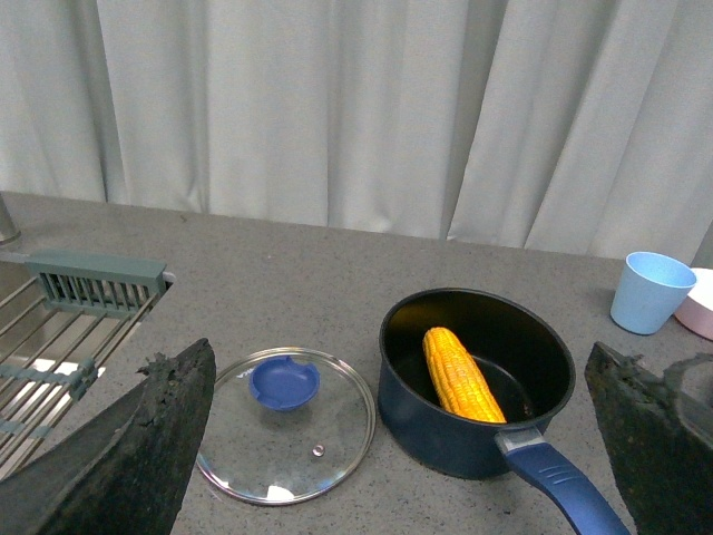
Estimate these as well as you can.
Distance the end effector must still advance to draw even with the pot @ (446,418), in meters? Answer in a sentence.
The approach-axis offset between the TCP and the pot @ (446,418) is 0.156 meters.

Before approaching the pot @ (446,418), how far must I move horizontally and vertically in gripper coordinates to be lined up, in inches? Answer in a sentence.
The sideways and vertical offset from the gripper's axis to the pot @ (446,418) is 2.3 inches right and 7.6 inches down.

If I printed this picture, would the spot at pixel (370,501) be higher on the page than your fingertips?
No.

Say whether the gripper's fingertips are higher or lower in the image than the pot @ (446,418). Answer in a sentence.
The gripper's fingertips are higher in the image.

